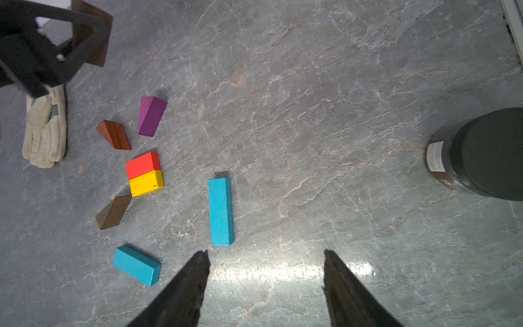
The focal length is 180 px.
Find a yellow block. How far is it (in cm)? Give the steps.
Pixel: (148, 182)
Endpoints: (130, 188), (162, 177)
Size in pixels = sqrt((162 - 130)^2 + (188 - 177)^2) = 34 px
True size: about 6.0 cm
Depth = focal length * true size / size in pixels = 180 * 6.0 / 34 = 31.8 cm
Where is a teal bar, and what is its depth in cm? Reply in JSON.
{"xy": [139, 266], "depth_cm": 30.5}
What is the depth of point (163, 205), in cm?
31.3
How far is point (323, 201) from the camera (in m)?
0.241
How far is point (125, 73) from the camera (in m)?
0.355
